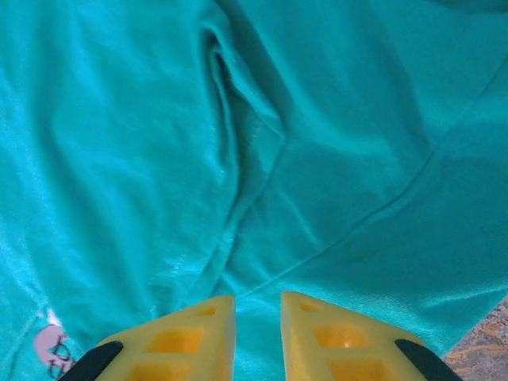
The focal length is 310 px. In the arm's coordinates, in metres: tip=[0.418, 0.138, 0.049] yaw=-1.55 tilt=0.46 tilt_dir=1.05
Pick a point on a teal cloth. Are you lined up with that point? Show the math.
Teal cloth: pixel (200, 150)
Spot straight below the gripper: (285, 271)
Error right in the image ≈ -0.033 m
Error up in the image ≈ 0.046 m
Image right, in the arm's axes = (cos(yaw), sin(yaw)) = (cos(-1.55), sin(-1.55)) = (0.021, -1.000)
Image up, in the arm's axes = (-sin(yaw), cos(yaw)) = (1.000, 0.021)
Move = error right * image right + error up * image up = -0.033 * (0.021, -1.000) + 0.046 * (1.000, 0.021) = (0.045, 0.034) m
Goal = tip + move = (0.418, 0.138) + (0.045, 0.034) = (0.463, 0.172) m
Distance to move = sqrt(0.045^2 + 0.034^2) = 0.056 m
Lined up (within 0.02 m)? 0.056 >= 0.02, so no
